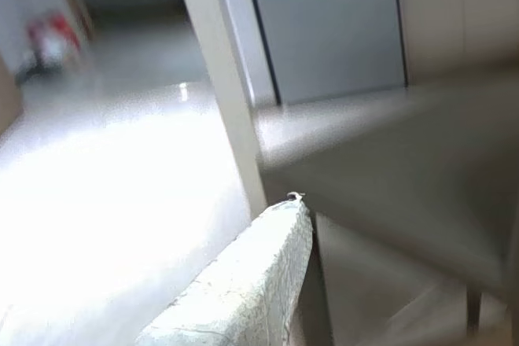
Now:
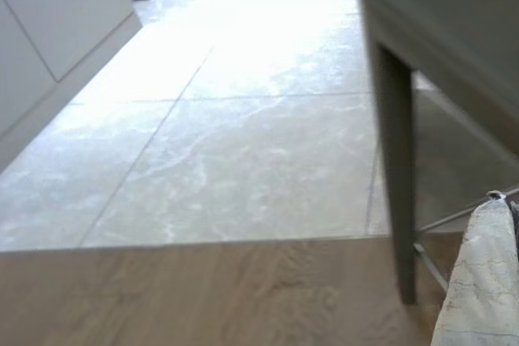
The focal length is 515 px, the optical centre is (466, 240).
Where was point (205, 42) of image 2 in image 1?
[36, 228]
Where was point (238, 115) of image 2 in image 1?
[97, 298]
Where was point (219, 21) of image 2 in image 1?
[47, 203]
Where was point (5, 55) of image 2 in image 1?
out of view
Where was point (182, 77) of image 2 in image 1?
[15, 271]
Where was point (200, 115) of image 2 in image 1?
[48, 307]
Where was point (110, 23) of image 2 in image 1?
out of view
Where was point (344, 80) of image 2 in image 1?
[208, 237]
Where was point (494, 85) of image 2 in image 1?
[415, 229]
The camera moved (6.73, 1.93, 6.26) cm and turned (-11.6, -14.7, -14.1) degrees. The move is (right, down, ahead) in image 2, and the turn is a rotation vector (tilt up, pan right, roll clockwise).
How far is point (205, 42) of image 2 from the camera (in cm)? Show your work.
In image 1: (36, 228)
Lens distortion: too large to triangulate
Estimated depth ≈ 172.2 cm
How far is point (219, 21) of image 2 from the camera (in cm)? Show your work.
In image 1: (47, 203)
Lens distortion: too large to triangulate
Estimated depth ≈ 184.9 cm
